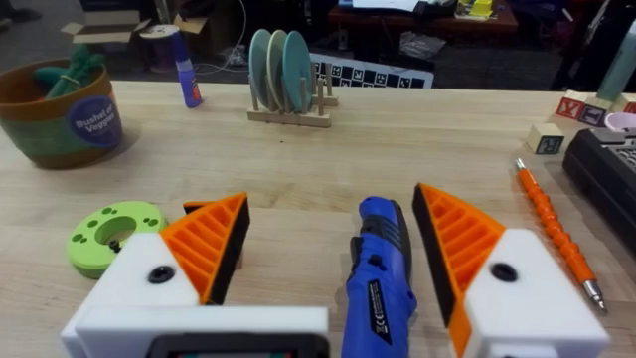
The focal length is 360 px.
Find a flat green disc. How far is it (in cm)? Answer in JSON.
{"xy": [110, 234], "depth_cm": 37.4}
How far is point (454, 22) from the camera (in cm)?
131.1
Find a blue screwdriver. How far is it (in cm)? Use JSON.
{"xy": [378, 269], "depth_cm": 29.5}
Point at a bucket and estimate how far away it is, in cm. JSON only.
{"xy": [63, 118], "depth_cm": 42.2}
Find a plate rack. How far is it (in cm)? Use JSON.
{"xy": [288, 118], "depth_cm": 54.1}
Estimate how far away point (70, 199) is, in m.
0.42
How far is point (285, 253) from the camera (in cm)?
36.0
